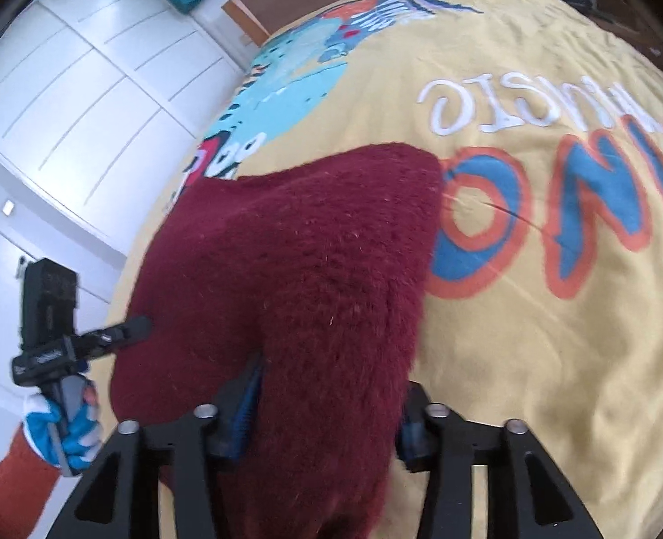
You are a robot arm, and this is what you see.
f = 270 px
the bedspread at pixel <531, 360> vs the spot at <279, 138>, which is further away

spot at <279, 138>

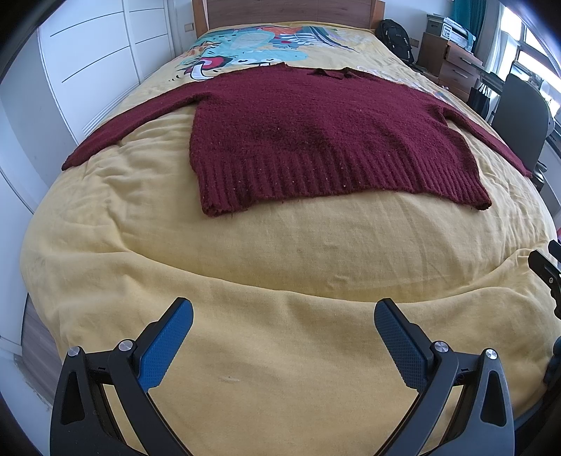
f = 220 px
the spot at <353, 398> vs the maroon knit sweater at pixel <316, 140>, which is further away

maroon knit sweater at pixel <316, 140>

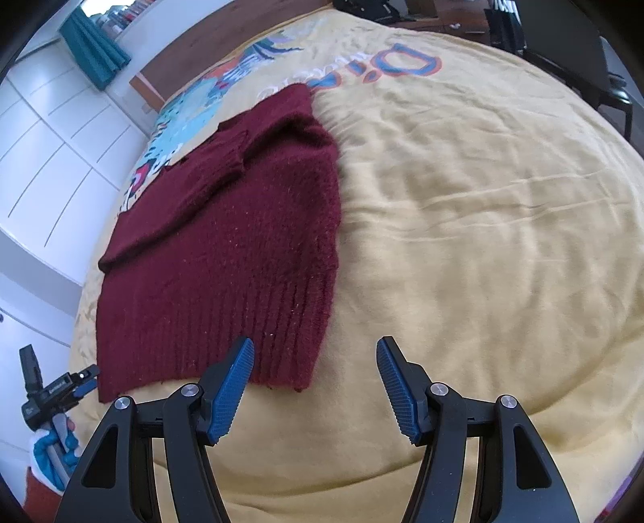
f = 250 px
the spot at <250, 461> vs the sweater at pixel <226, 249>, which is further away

sweater at pixel <226, 249>

